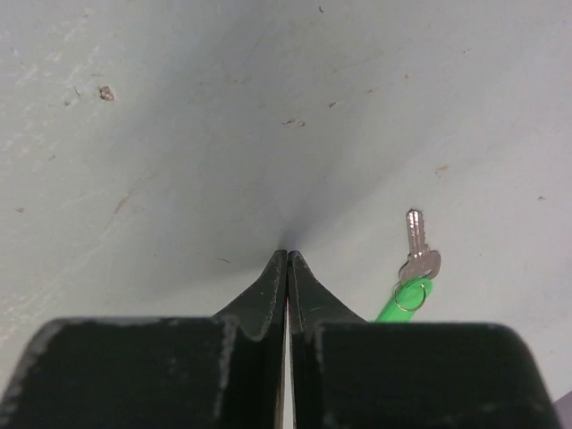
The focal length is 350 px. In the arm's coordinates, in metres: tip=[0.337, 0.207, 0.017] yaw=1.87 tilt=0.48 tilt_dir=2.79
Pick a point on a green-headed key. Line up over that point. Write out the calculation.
Green-headed key: at (413, 286)
Where the gripper would land: (284, 251)
Gap right in the image ≈ 0.075 m
Gap up in the image ≈ -0.042 m
Image right, in the arm's axes = (cos(yaw), sin(yaw)) = (cos(1.87), sin(1.87)) = (-0.295, 0.956)
Image up, in the arm's axes = (-sin(yaw), cos(yaw)) = (-0.956, -0.295)
Move = gap right × image right + gap up × image up = 0.075 × (-0.295, 0.956) + (-0.042) × (-0.956, -0.295) = (0.018, 0.084) m
Goal = tip + move = (0.337, 0.207) + (0.018, 0.084) = (0.355, 0.291) m
Length of the move = √(0.018² + 0.084²) = 0.086 m
Lined up already (within 0.02 m)? 0.086 ≥ 0.02, so no
